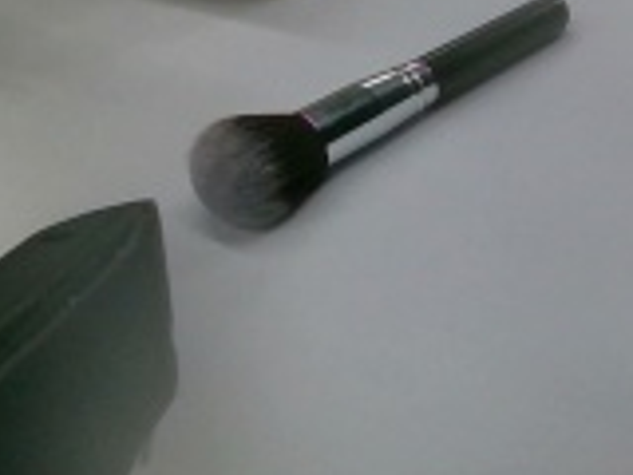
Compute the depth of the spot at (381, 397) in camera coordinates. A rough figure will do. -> Around 0.21 meters
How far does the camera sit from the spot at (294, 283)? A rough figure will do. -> Around 0.24 meters
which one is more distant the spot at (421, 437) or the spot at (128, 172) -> The spot at (128, 172)
